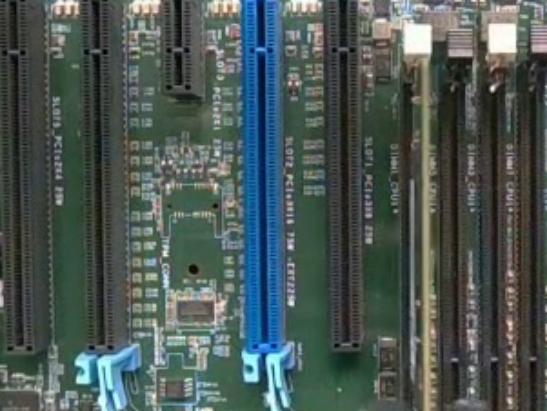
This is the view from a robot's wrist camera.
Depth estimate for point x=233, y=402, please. 193mm.
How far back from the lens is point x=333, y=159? 184mm.
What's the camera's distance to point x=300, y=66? 189mm.
